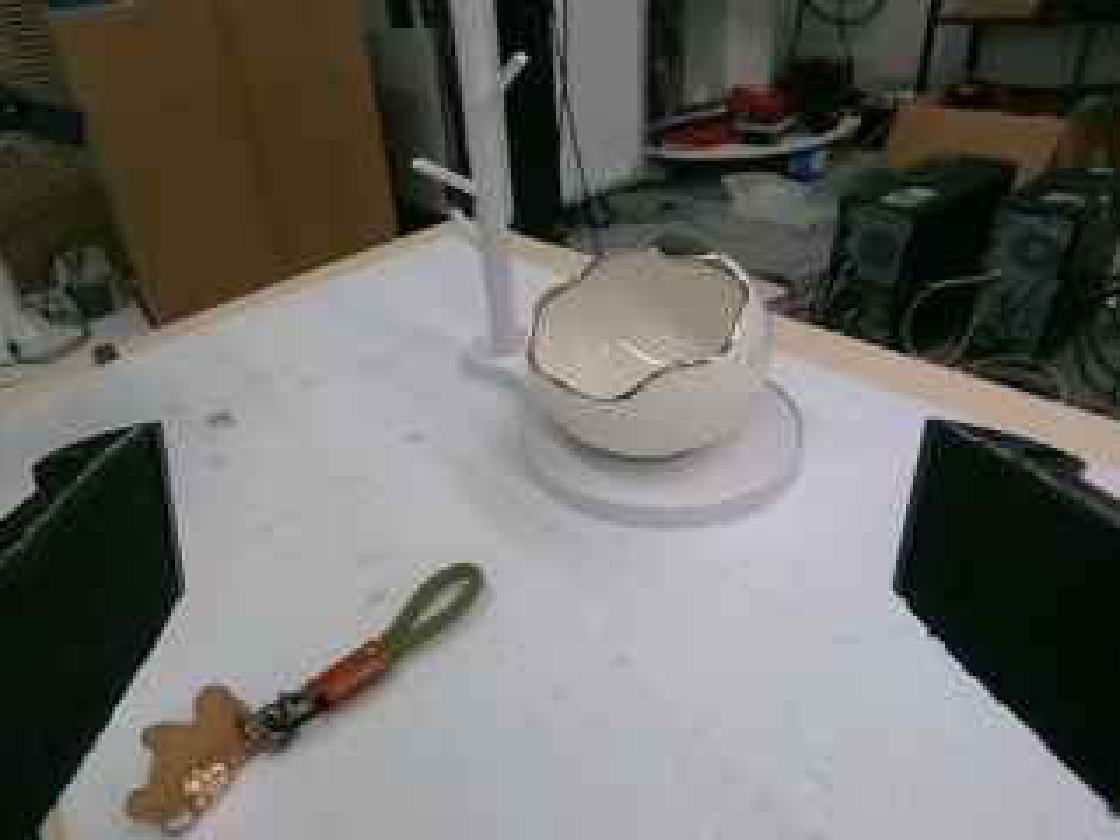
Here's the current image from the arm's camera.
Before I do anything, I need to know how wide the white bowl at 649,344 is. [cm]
12.9 cm
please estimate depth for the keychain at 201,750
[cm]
32.2 cm
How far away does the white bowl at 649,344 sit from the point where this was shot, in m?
0.462 m
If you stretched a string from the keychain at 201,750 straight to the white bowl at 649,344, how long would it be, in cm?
32.4 cm
